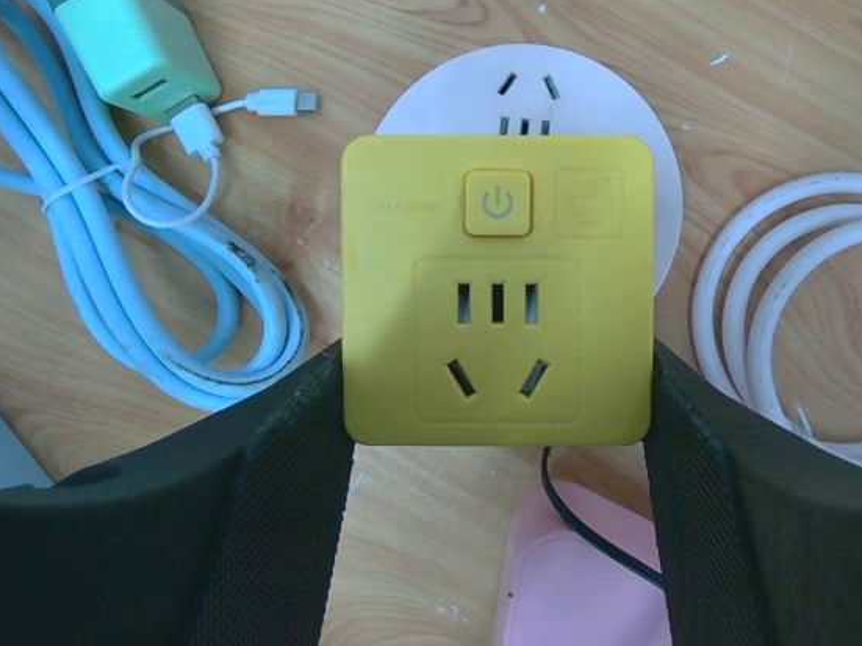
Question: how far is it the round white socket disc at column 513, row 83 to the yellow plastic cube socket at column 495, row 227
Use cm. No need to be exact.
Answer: Looks like 10 cm.

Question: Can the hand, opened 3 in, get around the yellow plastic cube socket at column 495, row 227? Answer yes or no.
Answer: yes

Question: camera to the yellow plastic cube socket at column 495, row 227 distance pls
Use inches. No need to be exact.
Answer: 5 in.

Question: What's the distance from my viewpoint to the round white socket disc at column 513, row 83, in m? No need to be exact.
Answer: Depth: 0.21 m.

